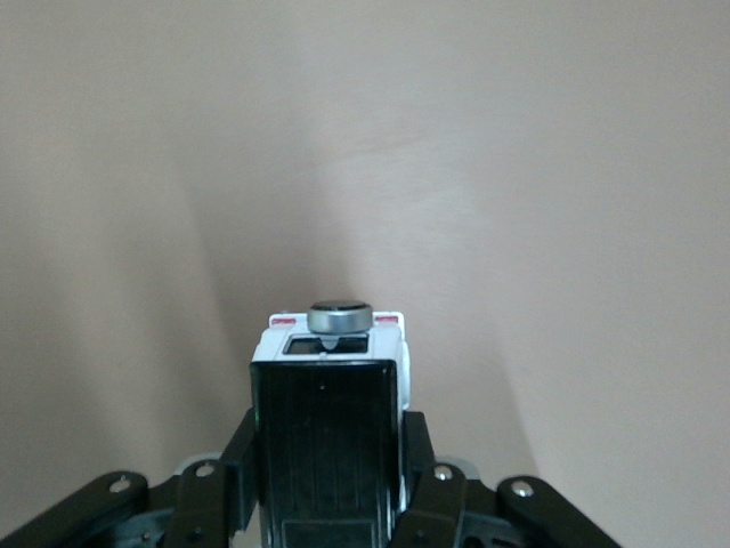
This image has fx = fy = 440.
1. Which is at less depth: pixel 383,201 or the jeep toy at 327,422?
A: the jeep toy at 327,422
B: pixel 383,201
A
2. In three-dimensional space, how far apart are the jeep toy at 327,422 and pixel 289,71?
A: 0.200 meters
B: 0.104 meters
A
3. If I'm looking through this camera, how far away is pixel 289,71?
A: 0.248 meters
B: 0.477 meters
A
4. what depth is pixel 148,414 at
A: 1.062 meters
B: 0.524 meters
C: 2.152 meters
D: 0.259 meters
D
